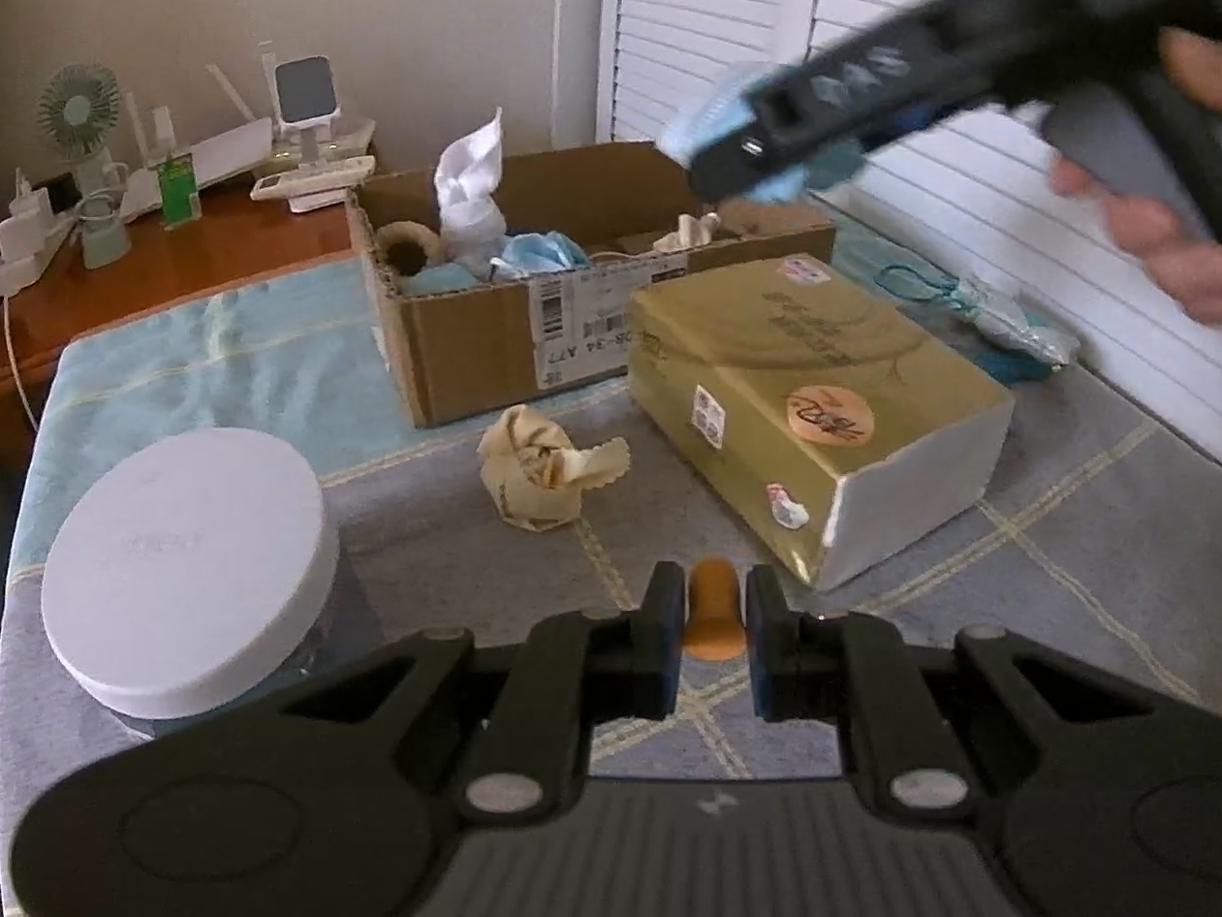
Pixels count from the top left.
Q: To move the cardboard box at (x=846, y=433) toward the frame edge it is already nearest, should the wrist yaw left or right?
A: Left.
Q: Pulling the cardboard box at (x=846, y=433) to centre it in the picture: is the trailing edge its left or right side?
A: Right.
